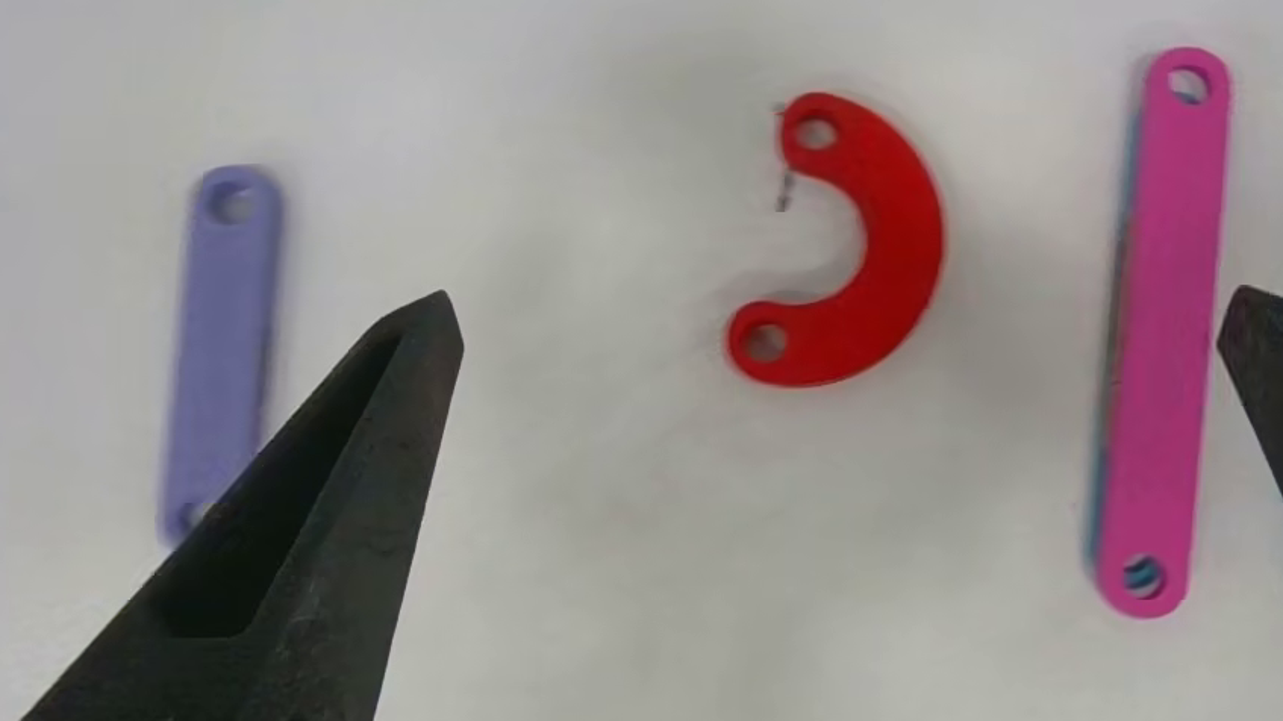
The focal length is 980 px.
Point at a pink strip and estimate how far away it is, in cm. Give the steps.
Pixel: (1165, 321)
Endpoints: (1137, 617), (1191, 47)
Size in the image = √((1191 − 1137)² + (617 − 47)²) = 573 px
Real size ≈ 13.0 cm
Depth = focal length × real size / size in the image = 980 × 13.0 / 573 = 22.2 cm
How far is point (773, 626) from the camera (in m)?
0.219
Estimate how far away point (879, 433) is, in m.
0.225
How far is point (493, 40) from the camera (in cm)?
23.5
